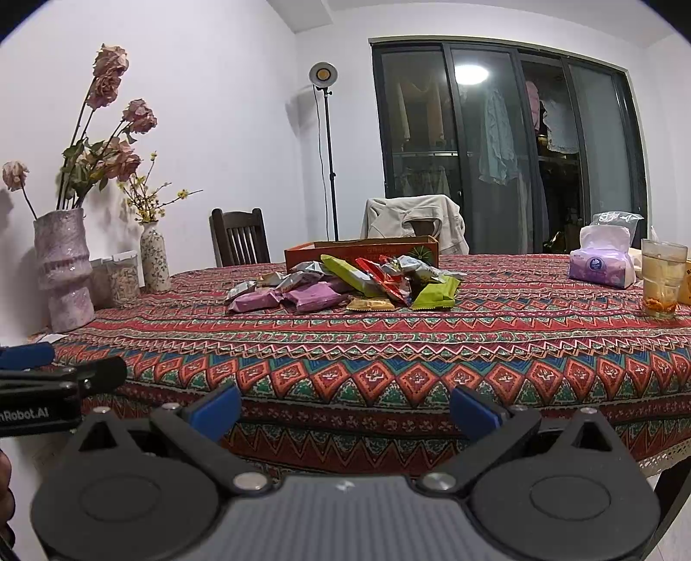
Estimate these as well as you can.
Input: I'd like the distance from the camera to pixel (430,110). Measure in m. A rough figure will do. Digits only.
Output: 2.01
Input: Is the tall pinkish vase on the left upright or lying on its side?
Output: Upright
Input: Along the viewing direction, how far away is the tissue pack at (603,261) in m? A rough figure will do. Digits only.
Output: 0.47
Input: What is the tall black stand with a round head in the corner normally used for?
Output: Lighting the room
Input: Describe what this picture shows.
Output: A robot gripper faces a table with a patterned red cloth, holding a pile of colourful snack packets, vases of flowers, a tissue pack and a glass, with dark-framed glass doors behind.
